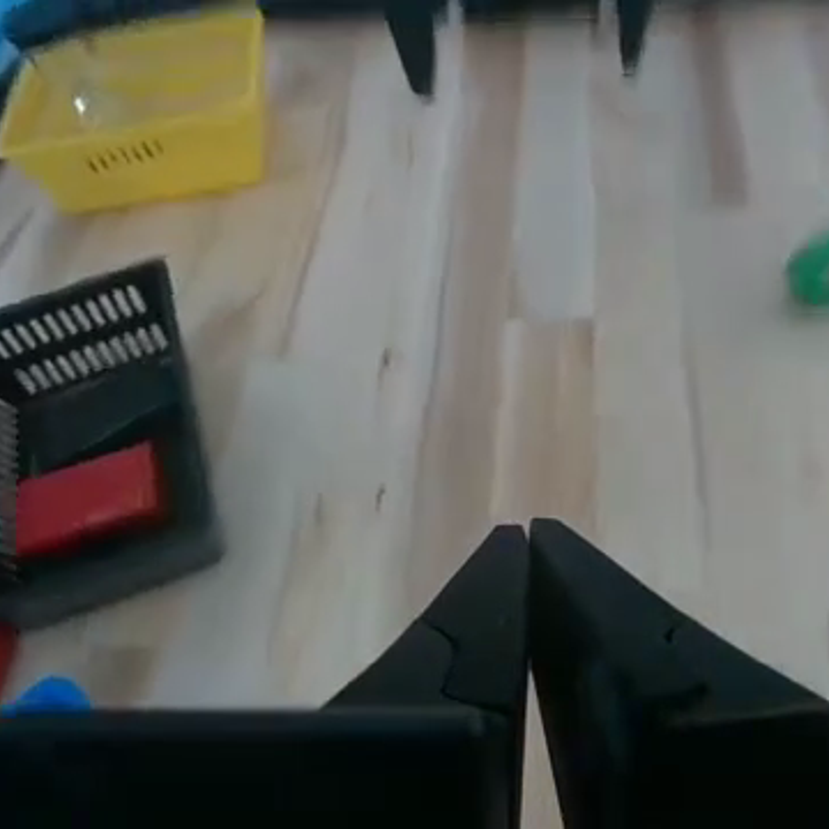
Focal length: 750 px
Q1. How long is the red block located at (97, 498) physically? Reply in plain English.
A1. close to 6.3 centimeters

